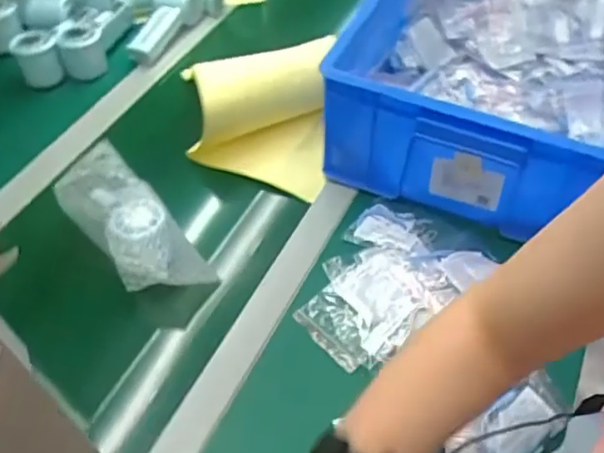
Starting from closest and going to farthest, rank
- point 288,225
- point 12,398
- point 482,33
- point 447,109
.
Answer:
point 12,398 → point 447,109 → point 288,225 → point 482,33

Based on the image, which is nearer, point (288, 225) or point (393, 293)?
point (393, 293)

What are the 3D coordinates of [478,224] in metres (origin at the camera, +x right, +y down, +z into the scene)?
(0.208, -0.002, 0.683)

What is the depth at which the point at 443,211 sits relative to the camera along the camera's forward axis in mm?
696

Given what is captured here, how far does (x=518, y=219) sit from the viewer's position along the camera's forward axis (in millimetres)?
652

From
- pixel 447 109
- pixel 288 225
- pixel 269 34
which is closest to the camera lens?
pixel 447 109

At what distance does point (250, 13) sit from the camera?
3.325 ft

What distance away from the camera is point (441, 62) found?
2.725 ft

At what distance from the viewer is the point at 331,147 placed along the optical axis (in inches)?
27.21

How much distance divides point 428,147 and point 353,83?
104 millimetres

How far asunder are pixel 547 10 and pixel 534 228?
393mm

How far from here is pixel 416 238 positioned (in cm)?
65.7

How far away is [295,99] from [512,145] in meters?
0.306

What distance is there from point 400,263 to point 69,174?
382mm

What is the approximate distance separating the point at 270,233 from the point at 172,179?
47.1cm

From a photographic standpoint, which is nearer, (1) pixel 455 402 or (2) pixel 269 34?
(1) pixel 455 402

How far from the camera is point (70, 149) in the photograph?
96.1 cm

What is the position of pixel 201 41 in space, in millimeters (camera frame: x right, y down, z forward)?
(-164, -305, 981)

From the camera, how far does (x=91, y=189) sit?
26.13 inches

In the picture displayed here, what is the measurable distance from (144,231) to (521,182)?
1.309ft

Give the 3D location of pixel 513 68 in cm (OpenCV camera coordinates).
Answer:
(29.2, -21.8, 80.1)

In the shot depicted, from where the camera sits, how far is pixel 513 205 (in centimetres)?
64.4

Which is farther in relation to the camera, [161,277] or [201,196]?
[201,196]
